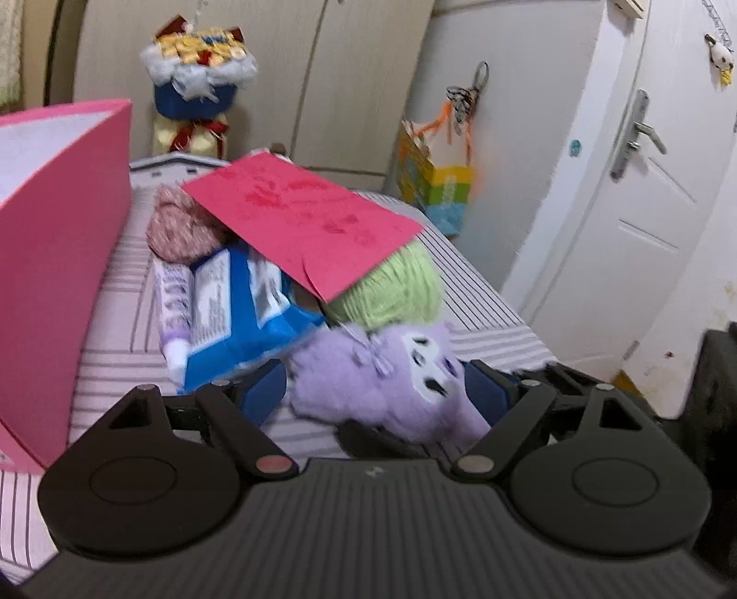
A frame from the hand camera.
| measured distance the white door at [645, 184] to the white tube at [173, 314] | 95.3 cm |
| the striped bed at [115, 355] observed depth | 15.8 cm |
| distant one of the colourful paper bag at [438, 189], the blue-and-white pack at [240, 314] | the colourful paper bag |
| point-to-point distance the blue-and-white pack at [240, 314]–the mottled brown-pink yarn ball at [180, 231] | 11.9 cm |
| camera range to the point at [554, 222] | 62.3 cm |
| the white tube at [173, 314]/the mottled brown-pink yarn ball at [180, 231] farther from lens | the mottled brown-pink yarn ball |
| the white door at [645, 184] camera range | 62.6 cm |
